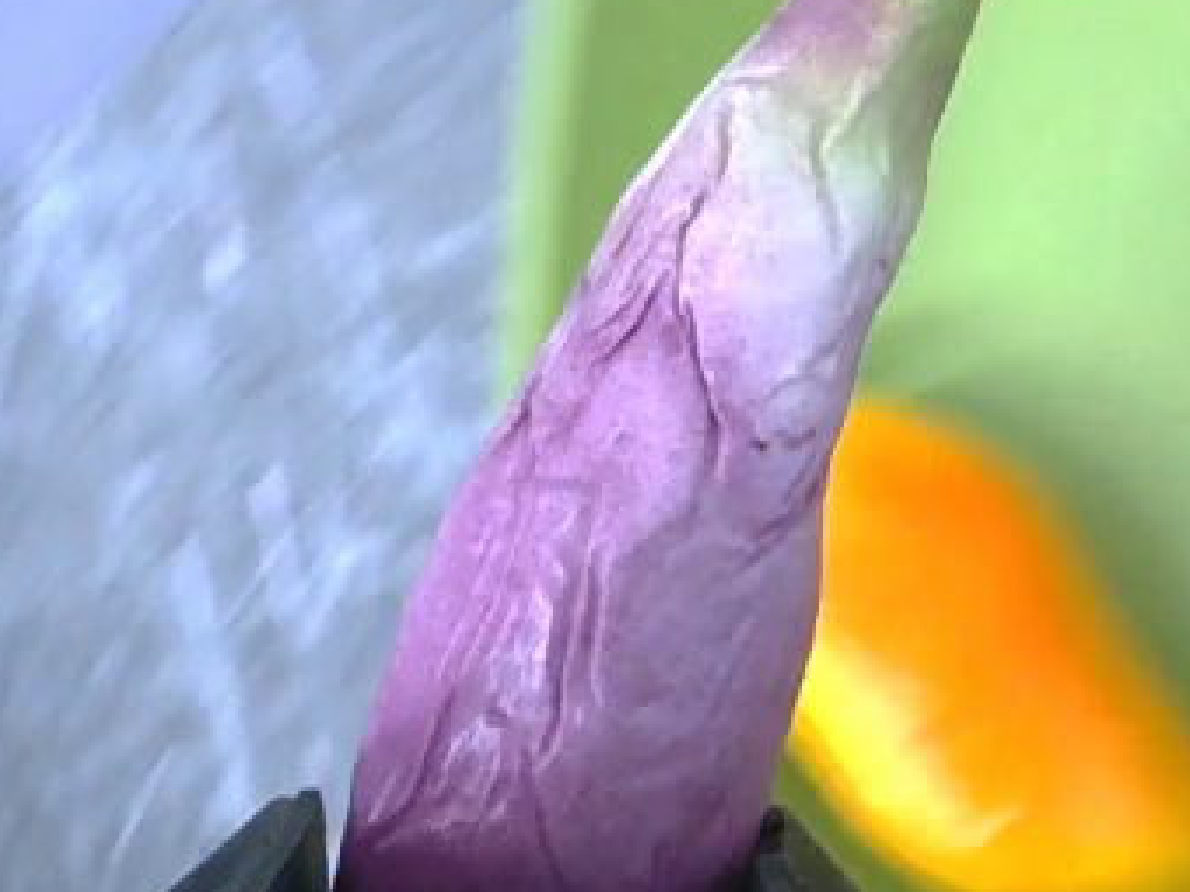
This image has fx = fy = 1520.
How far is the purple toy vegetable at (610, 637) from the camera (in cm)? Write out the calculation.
Physical span ~ 3.2 cm
Opposite edges: (418, 589), (795, 684)
Span in pixels = sqrt((795 - 418)**2 + (684 - 589)**2) = 389 px
Distance from the camera = focal length * physical span / span in pixels = 1520 * 3.2 / 389 = 12.5 cm
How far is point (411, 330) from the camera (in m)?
0.412
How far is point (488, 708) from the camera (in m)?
0.122
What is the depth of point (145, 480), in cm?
47.9
